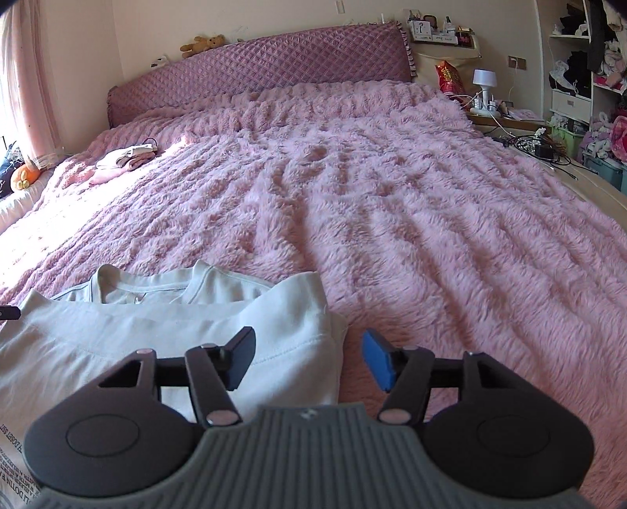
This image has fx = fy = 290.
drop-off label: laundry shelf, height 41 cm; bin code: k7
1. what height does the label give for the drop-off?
the label gives a height of 41 cm.
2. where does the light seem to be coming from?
daylight is coming in from the window side on the left.
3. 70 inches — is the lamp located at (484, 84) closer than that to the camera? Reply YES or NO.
YES
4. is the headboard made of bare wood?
no, it's quilted and padded
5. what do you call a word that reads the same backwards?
a palindrome
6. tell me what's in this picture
a gripper is held over a bed with a fluffy pink cover and a pale sweatshirt on it, with a lamp, cables and shelves in the background.
